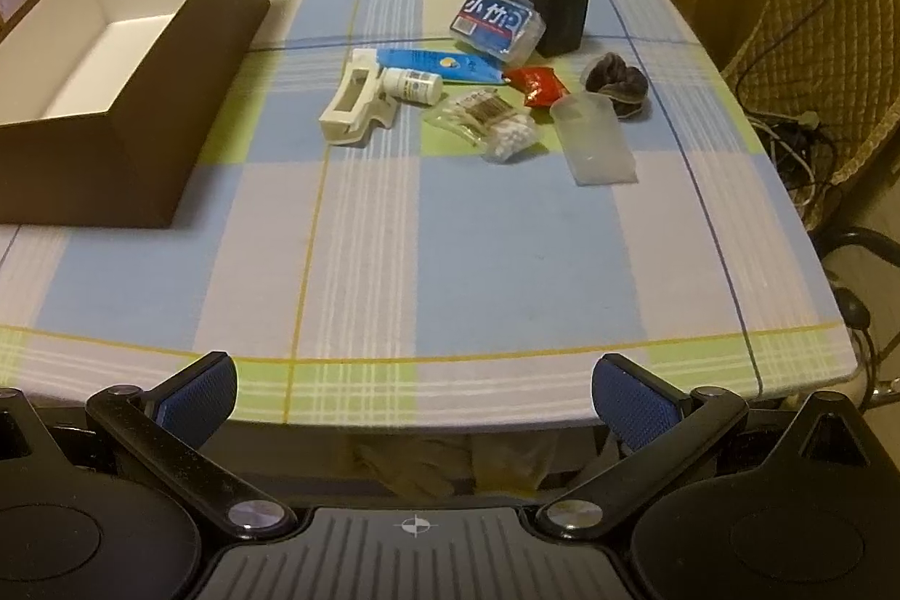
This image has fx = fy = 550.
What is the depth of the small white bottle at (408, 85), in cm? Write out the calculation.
Actual size ≈ 5.1 cm
Edges: (381, 81), (442, 92)
Size in pixels = √((442 - 381)² + (92 - 81)²) = 62 px
Depth = focal length · actual size / size in pixels = 550 · 5.1 / 62 = 45.2 cm
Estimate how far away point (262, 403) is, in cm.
29.3
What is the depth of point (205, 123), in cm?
43.2
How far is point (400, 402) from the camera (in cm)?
29.1
